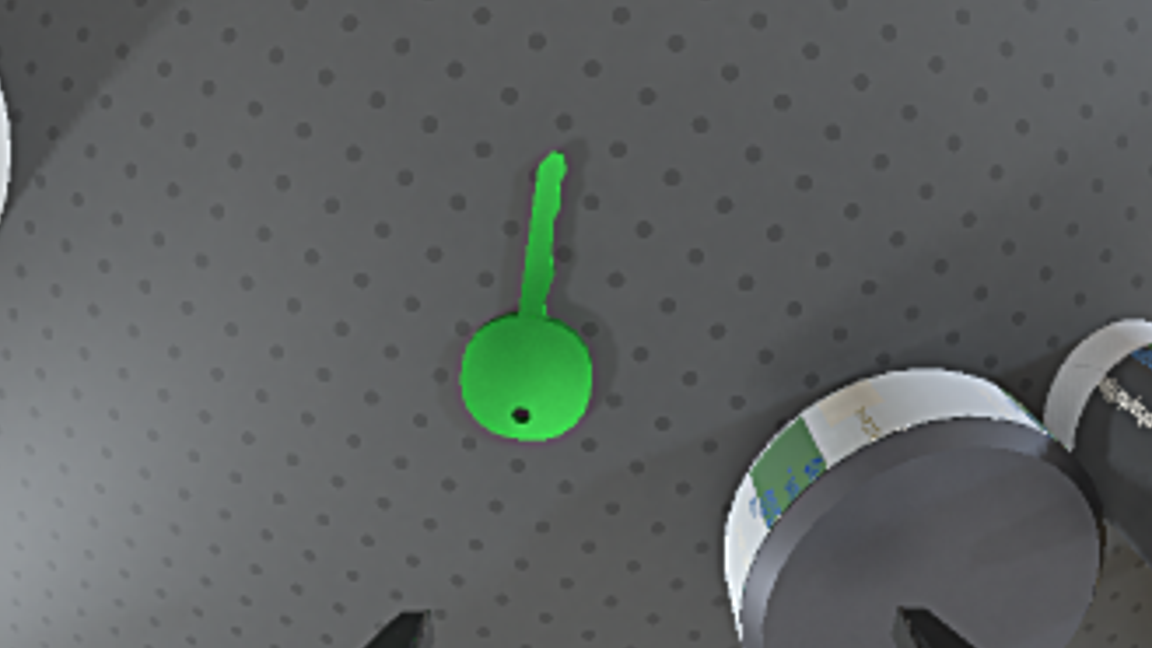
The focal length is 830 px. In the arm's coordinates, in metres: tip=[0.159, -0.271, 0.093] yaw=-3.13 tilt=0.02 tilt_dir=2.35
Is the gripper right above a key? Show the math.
Key: at (530, 345)
Where the gripper would land: (655, 506)
Offset right in the picture ≈ -0.028 m
Offset up in the picture ≈ 0.040 m
Picture right, in the arm's axes = (cos(yaw), sin(yaw)) = (cos(-3.13), sin(-3.13)) = (-1.000, -0.012)
Picture up, in the arm's axes = (-sin(yaw), cos(yaw)) = (0.012, -1.000)
Move = offset right × picture right + offset up × picture up = -0.028 × (-1.000, -0.012) + 0.040 × (0.012, -1.000) = (0.028, -0.040) m
New position = tip + move = (0.159, -0.271) + (0.028, -0.040) = (0.187, -0.311) m
Length of the move = √(0.028² + (-0.040)²) = 0.049 m
Lined up (within 0.02 m)? 0.049 ≥ 0.02, so no
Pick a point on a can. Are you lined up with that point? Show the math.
Can: at (908, 534)
Where the gripper would land: (655, 506)
Offset right in the picture ≈ 0.047 m
Offset up in the picture ≈ 0.013 m (as if seen from straight overhead; perspective puts the point's pixel below the landing spot)
Picture right, in the arm's axes = (cos(yaw), sin(yaw)) = (cos(-3.13), sin(-3.13)) = (-1.000, -0.012)
Picture up, in the arm's axes = (-sin(yaw), cos(yaw)) = (0.012, -1.000)
Move = offset right × picture right + offset up × picture up = 0.047 × (-1.000, -0.012) + 0.013 × (0.012, -1.000) = (-0.047, -0.014) m
New position = tip + move = (0.159, -0.271) + (-0.047, -0.014) = (0.112, -0.285) m
Length of the move = √((-0.047)² + (-0.014)²) = 0.049 m
Lined up (within 0.02 m)? 0.049 ≥ 0.02, so no
